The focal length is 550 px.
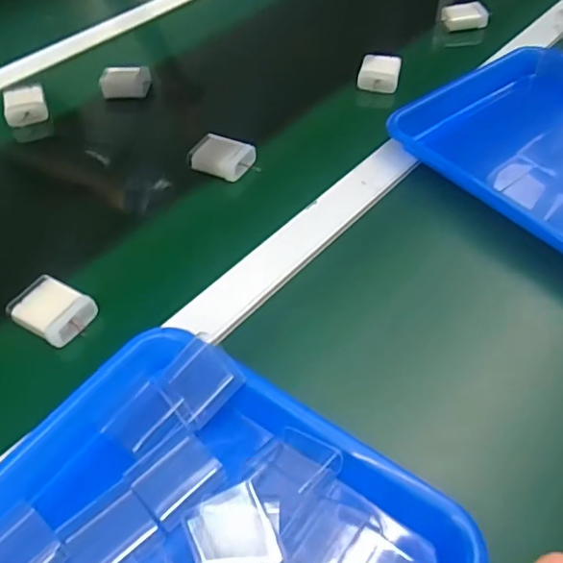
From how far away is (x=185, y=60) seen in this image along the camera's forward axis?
3.543 ft

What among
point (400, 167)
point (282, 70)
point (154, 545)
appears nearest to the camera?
point (154, 545)

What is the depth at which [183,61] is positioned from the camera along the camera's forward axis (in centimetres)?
108.2

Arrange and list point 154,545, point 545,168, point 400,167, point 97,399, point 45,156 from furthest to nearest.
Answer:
point 45,156 > point 545,168 > point 400,167 > point 97,399 > point 154,545

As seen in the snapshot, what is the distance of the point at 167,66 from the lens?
1.077 metres

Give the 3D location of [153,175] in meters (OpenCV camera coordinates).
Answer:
(-0.263, -0.218, 1.129)

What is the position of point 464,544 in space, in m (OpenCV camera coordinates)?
(0.096, 0.138, 0.289)

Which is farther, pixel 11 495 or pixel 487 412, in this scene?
pixel 487 412

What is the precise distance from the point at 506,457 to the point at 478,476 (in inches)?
1.75

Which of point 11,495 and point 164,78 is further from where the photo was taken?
point 164,78

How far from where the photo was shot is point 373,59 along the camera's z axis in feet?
2.038

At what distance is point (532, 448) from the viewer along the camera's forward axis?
53.8 cm

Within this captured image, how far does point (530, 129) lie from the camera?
633 millimetres

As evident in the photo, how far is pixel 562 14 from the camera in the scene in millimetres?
661

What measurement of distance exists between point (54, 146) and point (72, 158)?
0.037 meters

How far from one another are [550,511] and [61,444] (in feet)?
1.491

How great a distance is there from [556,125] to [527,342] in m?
0.262

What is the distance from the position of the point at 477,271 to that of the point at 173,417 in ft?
1.115

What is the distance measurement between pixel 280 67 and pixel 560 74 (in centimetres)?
109.0

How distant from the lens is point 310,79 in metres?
1.571

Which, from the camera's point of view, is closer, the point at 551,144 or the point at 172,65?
the point at 551,144

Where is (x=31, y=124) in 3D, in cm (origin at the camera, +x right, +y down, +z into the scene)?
(-26.6, -16.7, 58.4)

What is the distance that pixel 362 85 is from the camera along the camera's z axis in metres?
0.604
